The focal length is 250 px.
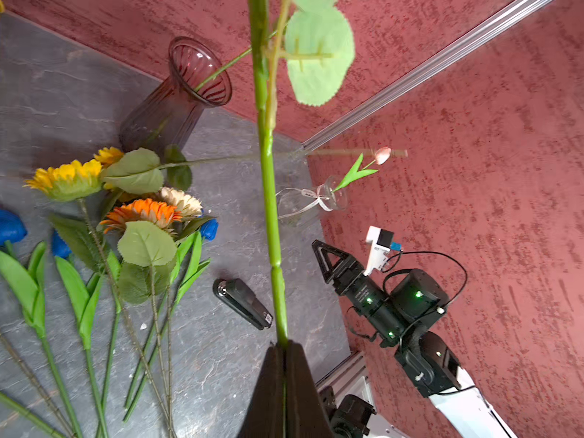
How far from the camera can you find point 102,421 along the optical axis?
31.6 cm

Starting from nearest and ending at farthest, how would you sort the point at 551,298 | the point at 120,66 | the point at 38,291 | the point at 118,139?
the point at 38,291
the point at 118,139
the point at 120,66
the point at 551,298

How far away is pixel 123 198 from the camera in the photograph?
0.382 meters

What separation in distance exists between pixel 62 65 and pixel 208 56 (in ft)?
0.863

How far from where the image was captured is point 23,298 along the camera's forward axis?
0.285 m

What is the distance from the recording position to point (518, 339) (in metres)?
0.603

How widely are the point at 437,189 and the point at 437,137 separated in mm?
142

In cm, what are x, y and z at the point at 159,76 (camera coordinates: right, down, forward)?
(-30.1, -30.3, 54.7)

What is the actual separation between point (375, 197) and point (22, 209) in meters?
0.821

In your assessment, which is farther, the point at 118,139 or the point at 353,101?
the point at 353,101

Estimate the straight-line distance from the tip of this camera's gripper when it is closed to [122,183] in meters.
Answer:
0.378

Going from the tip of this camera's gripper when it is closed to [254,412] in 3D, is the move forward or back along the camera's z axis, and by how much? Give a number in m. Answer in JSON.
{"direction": "back", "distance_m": 0.032}

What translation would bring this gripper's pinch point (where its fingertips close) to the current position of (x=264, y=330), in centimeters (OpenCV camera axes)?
(-6.2, 19.0, 46.8)

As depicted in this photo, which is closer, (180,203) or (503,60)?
(180,203)

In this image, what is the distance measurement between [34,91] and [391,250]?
25.30 inches

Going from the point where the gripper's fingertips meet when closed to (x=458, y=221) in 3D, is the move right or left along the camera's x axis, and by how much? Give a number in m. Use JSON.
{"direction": "right", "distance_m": 0.456}

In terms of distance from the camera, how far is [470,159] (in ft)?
2.205

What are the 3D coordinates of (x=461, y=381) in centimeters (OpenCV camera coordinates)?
(26.7, 24.0, 39.8)

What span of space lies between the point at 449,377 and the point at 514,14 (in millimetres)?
781

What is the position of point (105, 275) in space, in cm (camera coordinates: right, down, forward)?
(-27.8, 7.8, 35.9)

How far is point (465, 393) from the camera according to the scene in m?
0.379

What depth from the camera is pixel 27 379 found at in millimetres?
280

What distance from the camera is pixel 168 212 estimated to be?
37.5 cm

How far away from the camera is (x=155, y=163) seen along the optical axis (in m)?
0.378

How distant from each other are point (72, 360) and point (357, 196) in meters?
0.800

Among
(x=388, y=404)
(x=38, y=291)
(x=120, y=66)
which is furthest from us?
(x=388, y=404)

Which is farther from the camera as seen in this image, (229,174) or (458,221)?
(458,221)
